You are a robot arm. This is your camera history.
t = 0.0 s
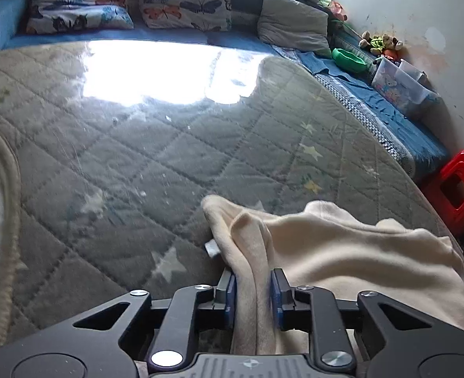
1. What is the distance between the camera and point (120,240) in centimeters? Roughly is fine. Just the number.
17
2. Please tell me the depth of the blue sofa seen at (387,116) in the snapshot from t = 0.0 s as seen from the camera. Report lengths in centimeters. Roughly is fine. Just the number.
140
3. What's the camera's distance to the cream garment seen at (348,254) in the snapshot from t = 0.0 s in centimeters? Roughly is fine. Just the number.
18
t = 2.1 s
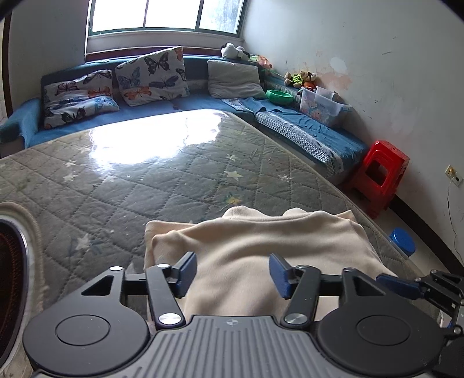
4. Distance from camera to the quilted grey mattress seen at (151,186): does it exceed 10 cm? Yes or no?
yes
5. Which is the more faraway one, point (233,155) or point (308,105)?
point (308,105)
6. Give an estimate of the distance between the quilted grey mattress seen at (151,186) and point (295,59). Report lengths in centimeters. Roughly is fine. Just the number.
231
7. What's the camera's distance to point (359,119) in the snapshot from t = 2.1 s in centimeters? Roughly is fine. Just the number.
153
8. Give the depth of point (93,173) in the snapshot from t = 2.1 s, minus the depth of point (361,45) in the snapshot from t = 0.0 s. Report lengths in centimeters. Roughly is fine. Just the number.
-152
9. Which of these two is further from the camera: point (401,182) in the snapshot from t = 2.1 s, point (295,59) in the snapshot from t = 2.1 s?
point (295,59) in the snapshot from t = 2.1 s
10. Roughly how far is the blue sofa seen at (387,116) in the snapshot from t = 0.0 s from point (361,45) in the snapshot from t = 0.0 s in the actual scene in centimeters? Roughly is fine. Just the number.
78
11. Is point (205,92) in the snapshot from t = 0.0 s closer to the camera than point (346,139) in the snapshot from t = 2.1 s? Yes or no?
yes
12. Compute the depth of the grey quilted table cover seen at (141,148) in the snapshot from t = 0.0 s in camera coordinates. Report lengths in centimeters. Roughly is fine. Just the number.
24
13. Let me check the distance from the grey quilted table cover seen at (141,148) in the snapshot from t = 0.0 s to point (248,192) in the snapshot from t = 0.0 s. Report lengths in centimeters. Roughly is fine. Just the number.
10
